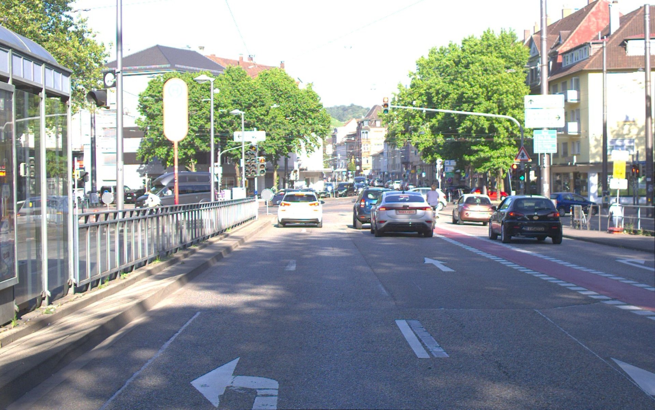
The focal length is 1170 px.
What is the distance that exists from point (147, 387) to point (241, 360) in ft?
5.34

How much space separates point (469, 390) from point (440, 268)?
577 inches

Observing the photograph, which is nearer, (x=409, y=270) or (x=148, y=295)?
(x=148, y=295)

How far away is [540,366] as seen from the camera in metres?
10.3

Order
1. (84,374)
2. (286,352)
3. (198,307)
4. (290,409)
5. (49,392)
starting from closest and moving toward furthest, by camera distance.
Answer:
(290,409)
(49,392)
(84,374)
(286,352)
(198,307)

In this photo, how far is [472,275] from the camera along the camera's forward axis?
21534mm

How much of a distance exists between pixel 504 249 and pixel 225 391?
22.5 m

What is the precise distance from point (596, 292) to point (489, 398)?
983 centimetres

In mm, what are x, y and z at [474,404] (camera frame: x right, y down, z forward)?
(1088, 1471, 8514)

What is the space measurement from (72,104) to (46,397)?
5.88 m

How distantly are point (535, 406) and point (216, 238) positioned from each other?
2314 centimetres

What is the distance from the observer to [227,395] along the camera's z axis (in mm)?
8710

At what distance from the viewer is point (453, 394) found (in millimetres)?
8872

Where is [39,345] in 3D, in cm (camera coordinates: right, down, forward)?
(-252, 126, 1032)

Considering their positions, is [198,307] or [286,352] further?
[198,307]

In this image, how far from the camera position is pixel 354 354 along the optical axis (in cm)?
1101

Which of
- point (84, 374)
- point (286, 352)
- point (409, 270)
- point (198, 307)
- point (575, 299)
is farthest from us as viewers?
point (409, 270)

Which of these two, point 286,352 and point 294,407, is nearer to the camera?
point 294,407

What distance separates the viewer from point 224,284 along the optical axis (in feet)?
63.0

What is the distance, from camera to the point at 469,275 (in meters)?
21.6

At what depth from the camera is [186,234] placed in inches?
939

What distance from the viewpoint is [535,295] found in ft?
57.1

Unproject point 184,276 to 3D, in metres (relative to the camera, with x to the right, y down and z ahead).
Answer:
(-2.29, 1.22, 19.05)
